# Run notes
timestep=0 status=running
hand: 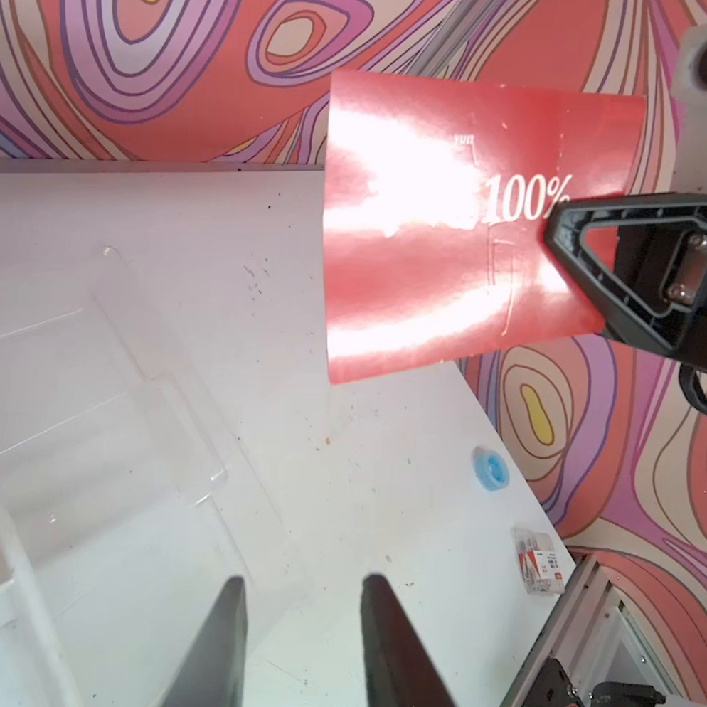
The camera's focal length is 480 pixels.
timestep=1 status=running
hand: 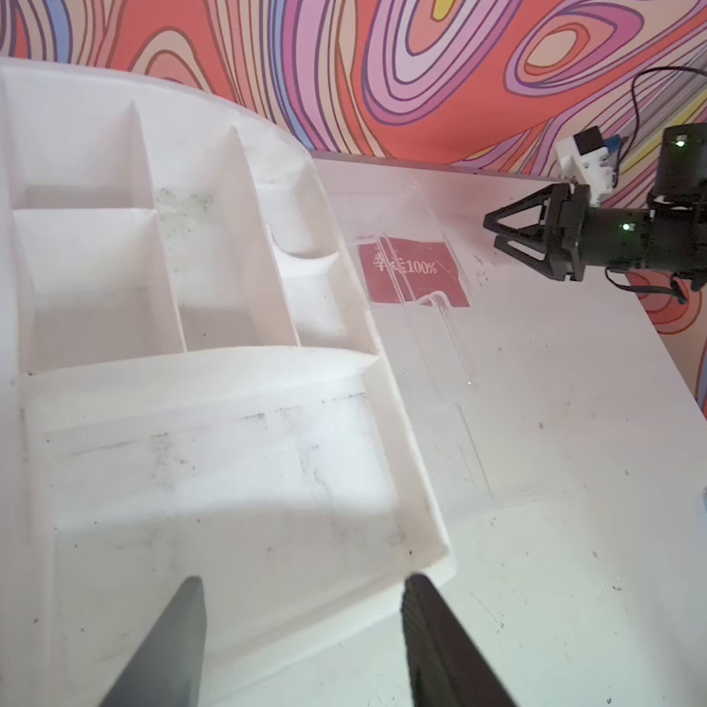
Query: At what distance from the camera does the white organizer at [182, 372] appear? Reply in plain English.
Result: Roughly 0.186 m from the viewpoint.
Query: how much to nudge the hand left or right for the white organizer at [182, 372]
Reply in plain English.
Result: Estimate: 0.048 m to the left.
